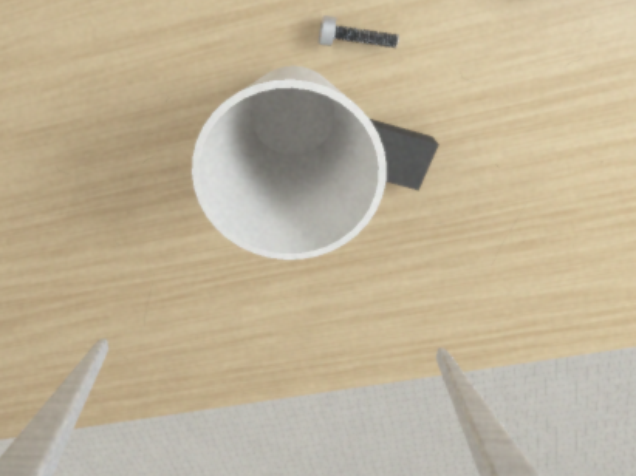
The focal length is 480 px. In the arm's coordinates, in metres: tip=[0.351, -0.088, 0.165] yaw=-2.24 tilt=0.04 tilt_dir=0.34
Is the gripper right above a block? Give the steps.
Block: at (406, 153)
Spot straight below the gripper: (291, 110)
Offset right in the image ≈ 0.067 m
Offset up in the image ≈ -0.020 m
Image right, in the arm's axes = (cos(yaw), sin(yaw)) = (cos(-2.24), sin(-2.24)) = (-0.620, -0.784)
Image up, in the arm's axes = (-sin(yaw), cos(yaw)) = (0.784, -0.620)
Move = offset right · image right + offset up · image up = 0.067 · (-0.620, -0.784) + (-0.020) · (0.784, -0.620) = (-0.057, -0.040) m
New position = tip + move = (0.351, -0.088) + (-0.057, -0.040) = (0.294, -0.128) m
Distance to move = √((-0.057)² + (-0.040)²) = 0.070 m
Lined up (within 0.02 m)? 0.070 ≥ 0.02, so no
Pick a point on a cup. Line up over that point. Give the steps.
Cup: at (290, 166)
Spot straight below the gripper: (291, 110)
Offset right in the image ≈ 0.000 m
Offset up in the image ≈ -0.029 m
Image right, in the arm's axes = (cos(yaw), sin(yaw)) = (cos(-2.24), sin(-2.24)) = (-0.620, -0.784)
Image up, in the arm's axes = (-sin(yaw), cos(yaw)) = (0.784, -0.620)
Move = offset right · image right + offset up · image up = 0.000 · (-0.620, -0.784) + (-0.029) · (0.784, -0.620) = (-0.023, 0.018) m
New position = tip + move = (0.351, -0.088) + (-0.023, 0.018) = (0.328, -0.070) m
Distance to move = √((-0.023)² + 0.018²) = 0.029 m
Lined up to begin with (within 0.02 m)? 0.029 ≥ 0.02, so no
